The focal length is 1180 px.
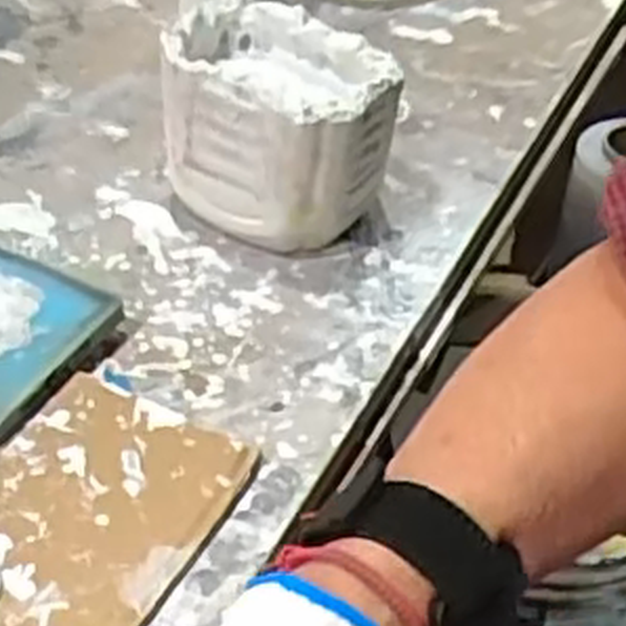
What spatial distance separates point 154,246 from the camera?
599 millimetres

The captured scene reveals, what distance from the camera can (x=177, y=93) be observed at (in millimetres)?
582

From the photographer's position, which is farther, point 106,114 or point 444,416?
point 106,114

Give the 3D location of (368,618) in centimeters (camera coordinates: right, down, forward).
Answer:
(1.4, 7.4, 28.0)

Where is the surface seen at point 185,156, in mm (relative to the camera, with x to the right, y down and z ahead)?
(-63, -76, 584)

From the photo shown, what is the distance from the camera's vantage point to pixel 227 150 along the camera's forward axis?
57.2 centimetres

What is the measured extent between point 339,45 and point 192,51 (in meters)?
0.072

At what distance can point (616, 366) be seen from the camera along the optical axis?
12.64 inches

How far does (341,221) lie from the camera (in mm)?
600

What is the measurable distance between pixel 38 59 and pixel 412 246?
27.7 centimetres

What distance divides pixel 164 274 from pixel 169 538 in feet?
0.553

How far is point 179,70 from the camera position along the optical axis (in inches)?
22.44

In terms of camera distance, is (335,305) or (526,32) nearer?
(335,305)

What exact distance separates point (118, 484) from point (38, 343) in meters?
0.080

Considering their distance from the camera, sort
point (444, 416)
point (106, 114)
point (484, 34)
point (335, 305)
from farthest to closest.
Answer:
1. point (484, 34)
2. point (106, 114)
3. point (335, 305)
4. point (444, 416)

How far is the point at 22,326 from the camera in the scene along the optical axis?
1.691 ft

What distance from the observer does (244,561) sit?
1.487ft

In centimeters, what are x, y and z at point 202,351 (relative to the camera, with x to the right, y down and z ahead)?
(-5.1, 1.8, 54.3)

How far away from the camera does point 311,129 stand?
54.3cm

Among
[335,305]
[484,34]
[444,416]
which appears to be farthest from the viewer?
[484,34]

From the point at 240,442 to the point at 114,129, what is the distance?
0.812ft

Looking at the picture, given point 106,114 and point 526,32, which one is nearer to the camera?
point 106,114

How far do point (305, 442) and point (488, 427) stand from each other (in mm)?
195
